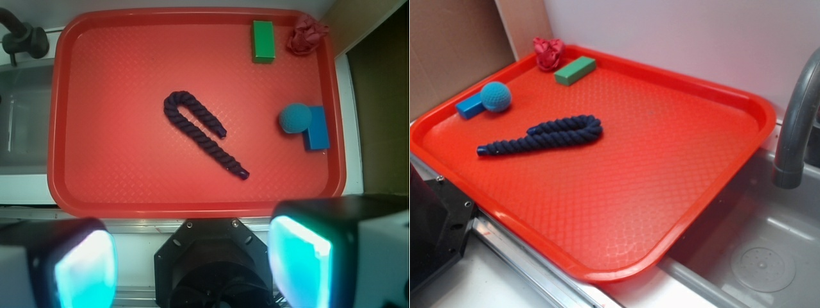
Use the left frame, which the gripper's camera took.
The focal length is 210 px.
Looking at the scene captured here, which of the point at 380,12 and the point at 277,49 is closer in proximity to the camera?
the point at 380,12

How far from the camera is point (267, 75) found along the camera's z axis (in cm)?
31.0

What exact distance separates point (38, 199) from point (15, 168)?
59 millimetres

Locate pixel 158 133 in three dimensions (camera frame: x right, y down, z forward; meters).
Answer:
(-0.051, -0.033, 0.298)

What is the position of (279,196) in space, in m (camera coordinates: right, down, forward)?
(0.119, 0.055, 0.293)

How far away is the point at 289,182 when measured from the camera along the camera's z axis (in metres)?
0.296

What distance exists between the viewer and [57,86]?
0.944 feet

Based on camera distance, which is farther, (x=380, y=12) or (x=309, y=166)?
(x=309, y=166)

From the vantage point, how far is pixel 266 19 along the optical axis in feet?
1.017

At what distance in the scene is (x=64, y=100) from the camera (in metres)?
0.296

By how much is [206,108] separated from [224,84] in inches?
1.74

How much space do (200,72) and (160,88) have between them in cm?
6.3

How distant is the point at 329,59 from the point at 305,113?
0.329ft

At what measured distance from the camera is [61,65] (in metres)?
0.293

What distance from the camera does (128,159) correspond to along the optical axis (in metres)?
0.294

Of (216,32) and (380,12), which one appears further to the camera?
(216,32)

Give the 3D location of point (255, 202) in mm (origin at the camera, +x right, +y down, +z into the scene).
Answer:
(84, 63, 291)

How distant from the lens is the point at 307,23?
28.0 cm

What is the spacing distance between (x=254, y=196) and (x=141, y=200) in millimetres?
157

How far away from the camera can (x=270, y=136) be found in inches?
11.85

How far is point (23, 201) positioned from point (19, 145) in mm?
82
